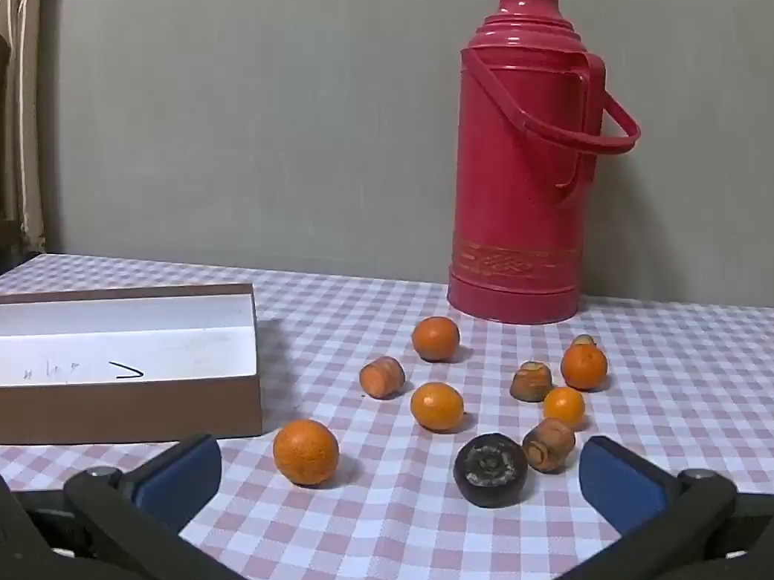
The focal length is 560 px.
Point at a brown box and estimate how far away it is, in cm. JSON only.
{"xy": [132, 362], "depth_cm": 44.4}
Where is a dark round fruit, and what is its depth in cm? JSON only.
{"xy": [491, 463], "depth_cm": 30.1}
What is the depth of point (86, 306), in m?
0.486
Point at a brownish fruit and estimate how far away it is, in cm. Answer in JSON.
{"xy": [549, 442], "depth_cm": 32.2}
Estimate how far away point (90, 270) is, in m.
0.706
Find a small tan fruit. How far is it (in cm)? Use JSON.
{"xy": [380, 379], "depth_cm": 41.3}
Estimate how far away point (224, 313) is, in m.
0.525
